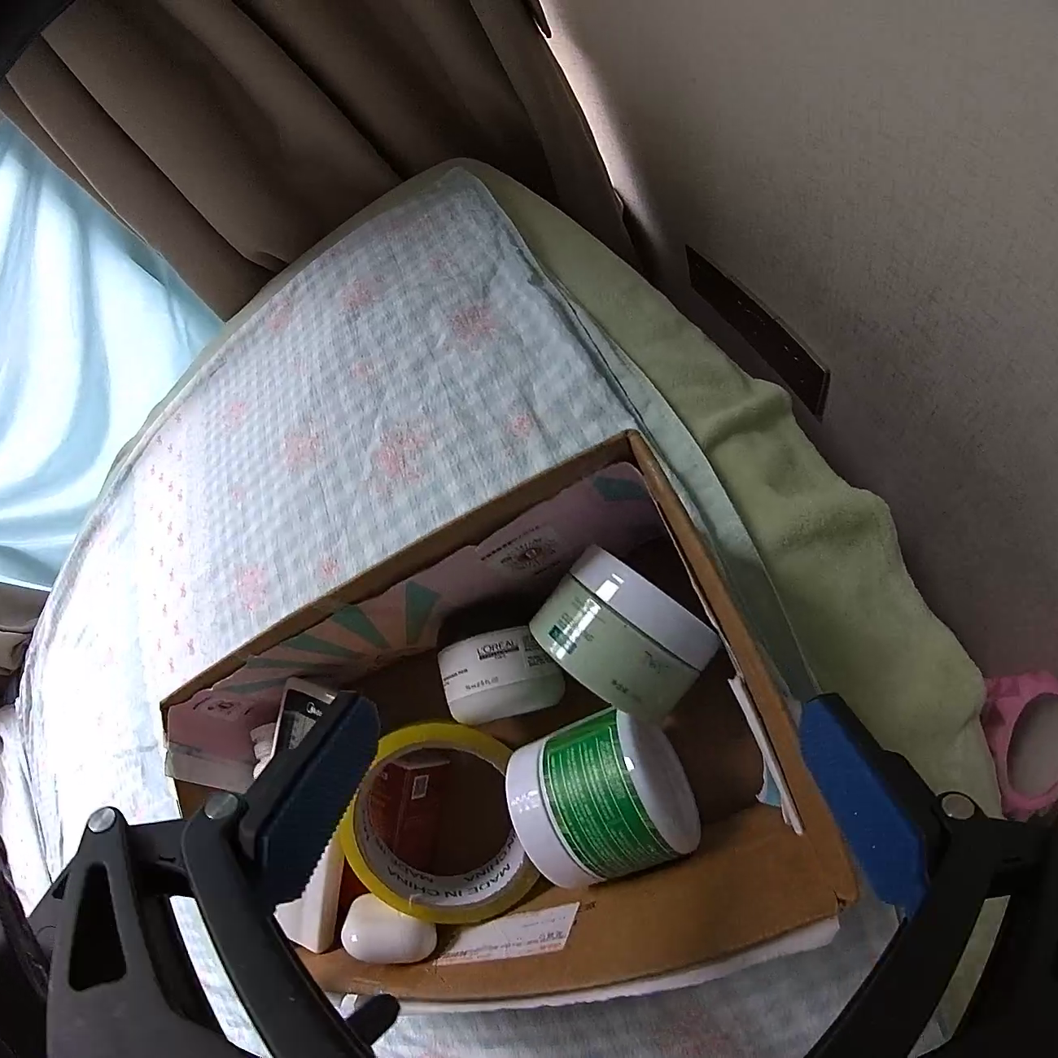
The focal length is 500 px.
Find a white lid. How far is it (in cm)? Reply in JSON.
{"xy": [601, 570], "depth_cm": 18.4}
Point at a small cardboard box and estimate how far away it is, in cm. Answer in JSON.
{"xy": [758, 880], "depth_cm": 13.7}
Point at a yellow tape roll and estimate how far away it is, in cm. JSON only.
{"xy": [478, 894], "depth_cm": 18.9}
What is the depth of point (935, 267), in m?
0.210
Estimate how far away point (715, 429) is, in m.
0.268
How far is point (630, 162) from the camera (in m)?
0.486
